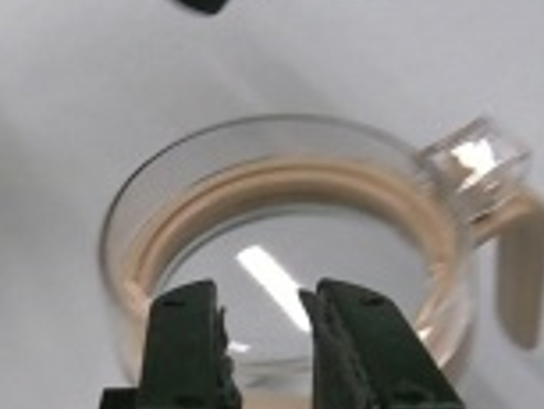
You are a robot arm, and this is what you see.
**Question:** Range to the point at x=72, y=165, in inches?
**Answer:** 13.6 inches

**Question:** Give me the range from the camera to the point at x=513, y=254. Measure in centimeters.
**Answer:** 20.2 centimeters

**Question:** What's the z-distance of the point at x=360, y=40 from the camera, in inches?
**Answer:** 15.3 inches

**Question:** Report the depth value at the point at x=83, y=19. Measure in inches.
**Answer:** 17.0 inches

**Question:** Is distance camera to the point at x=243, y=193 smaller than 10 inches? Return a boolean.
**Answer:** true

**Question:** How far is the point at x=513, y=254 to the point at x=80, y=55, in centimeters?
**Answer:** 27.7 centimeters

